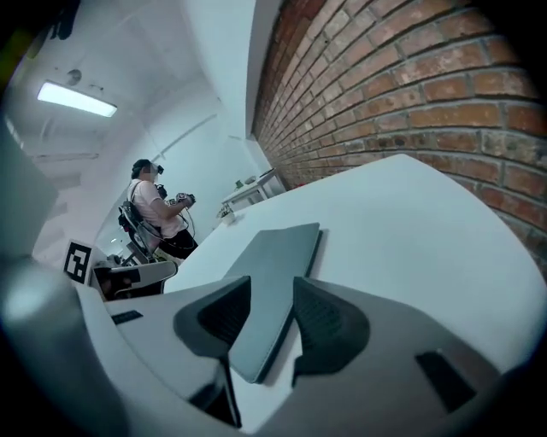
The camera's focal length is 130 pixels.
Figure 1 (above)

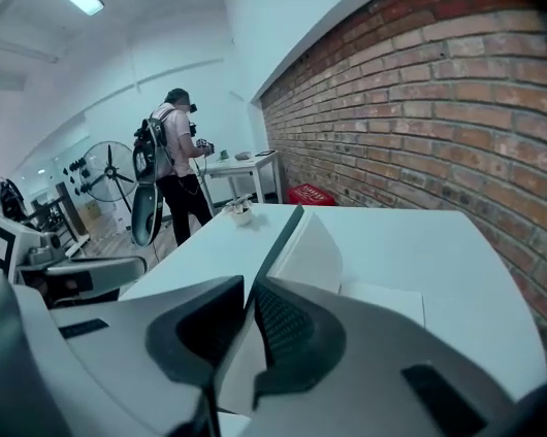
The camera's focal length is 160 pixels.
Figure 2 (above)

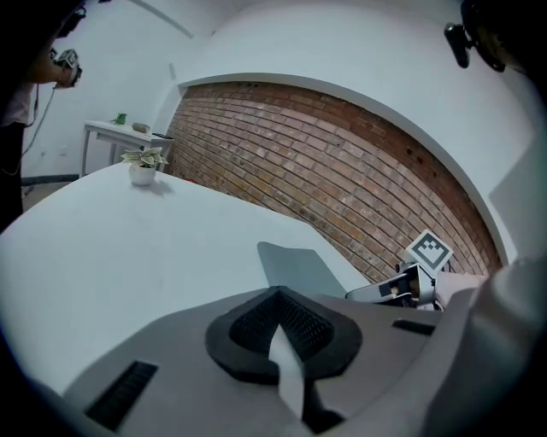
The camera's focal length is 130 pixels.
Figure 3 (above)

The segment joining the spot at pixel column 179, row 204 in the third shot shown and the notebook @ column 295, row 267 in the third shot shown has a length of 27 centimeters.
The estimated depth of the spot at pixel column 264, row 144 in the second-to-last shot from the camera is 200 centimeters.
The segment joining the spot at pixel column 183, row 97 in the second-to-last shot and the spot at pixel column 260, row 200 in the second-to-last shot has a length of 111 centimeters.
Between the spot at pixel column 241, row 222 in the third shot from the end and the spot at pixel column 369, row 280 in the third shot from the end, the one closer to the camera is the spot at pixel column 369, row 280 in the third shot from the end.
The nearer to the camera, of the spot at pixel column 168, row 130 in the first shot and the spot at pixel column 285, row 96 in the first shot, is the spot at pixel column 285, row 96 in the first shot.
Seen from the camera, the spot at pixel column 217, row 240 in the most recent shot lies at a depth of 21 centimeters.
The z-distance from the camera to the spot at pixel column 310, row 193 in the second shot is 109 centimeters.
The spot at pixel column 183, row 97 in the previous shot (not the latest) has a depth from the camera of 88 centimeters.
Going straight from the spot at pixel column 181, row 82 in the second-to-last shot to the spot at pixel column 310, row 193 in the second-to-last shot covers 216 centimeters.
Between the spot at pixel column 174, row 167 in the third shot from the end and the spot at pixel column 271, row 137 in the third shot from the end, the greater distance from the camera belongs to the spot at pixel column 174, row 167 in the third shot from the end.
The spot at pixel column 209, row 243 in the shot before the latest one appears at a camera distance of 39 centimeters.
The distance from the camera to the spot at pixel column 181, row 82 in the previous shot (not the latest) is 135 centimeters.
